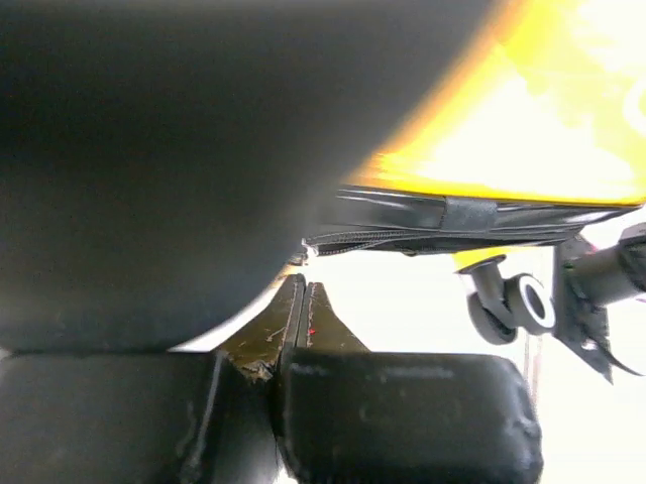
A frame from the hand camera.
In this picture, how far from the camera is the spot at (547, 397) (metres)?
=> Roughly 0.358m.
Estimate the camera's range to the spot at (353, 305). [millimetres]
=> Its depth is about 294mm.
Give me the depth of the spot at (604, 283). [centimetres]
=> The depth is 43.5cm.
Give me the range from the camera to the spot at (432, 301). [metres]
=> 0.341m from the camera.
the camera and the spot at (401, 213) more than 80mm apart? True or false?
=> True.
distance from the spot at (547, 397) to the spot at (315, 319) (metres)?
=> My estimate is 0.349m.
